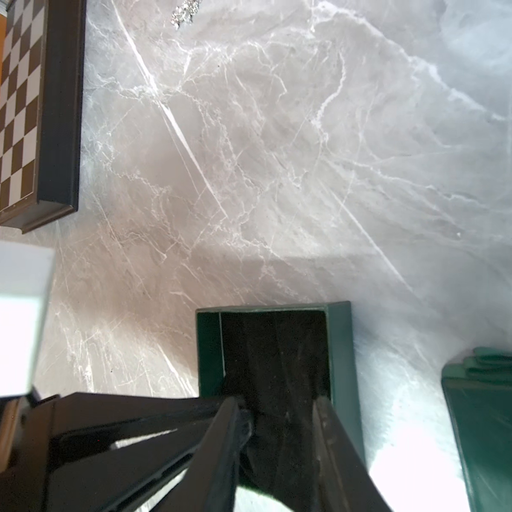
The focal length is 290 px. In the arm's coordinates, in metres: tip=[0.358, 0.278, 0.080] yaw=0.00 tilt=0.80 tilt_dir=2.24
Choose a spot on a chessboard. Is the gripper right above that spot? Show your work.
Chessboard: at (57, 111)
Where the gripper would land: (324, 383)
Offset right in the image ≈ -0.317 m
Offset up in the image ≈ 0.222 m
Image right, in the arm's axes = (cos(yaw), sin(yaw)) = (cos(0.00), sin(0.00)) = (1.000, 0.000)
Image up, in the arm's axes = (-sin(yaw), cos(yaw)) = (0.000, 1.000)
Move = offset right × image right + offset up × image up = -0.317 × (1.000, 0.000) + 0.222 × (0.000, 1.000) = (-0.317, 0.222) m
New position = tip + move = (0.358, 0.278) + (-0.317, 0.222) = (0.041, 0.500) m
Length of the move = √((-0.317)² + 0.222²) = 0.387 m
Lined up (within 0.02 m)? 0.387 ≥ 0.02, so no
